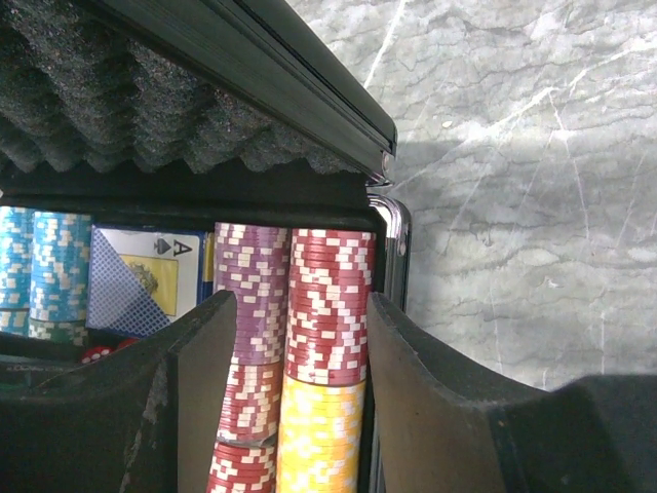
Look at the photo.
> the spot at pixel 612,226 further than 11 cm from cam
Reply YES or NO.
YES
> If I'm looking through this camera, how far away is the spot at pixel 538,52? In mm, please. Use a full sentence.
The spot at pixel 538,52 is at a depth of 203 mm.
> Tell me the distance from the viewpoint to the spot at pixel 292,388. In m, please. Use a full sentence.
The z-distance from the camera to the spot at pixel 292,388 is 0.201 m.
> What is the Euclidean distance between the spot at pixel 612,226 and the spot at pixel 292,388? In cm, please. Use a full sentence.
The real-world distance between the spot at pixel 612,226 and the spot at pixel 292,388 is approximately 15.6 cm.
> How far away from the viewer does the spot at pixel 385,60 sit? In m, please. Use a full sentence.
The spot at pixel 385,60 appears at a camera distance of 0.231 m.
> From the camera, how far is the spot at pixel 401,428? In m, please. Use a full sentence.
The spot at pixel 401,428 lies at roughly 0.087 m from the camera.
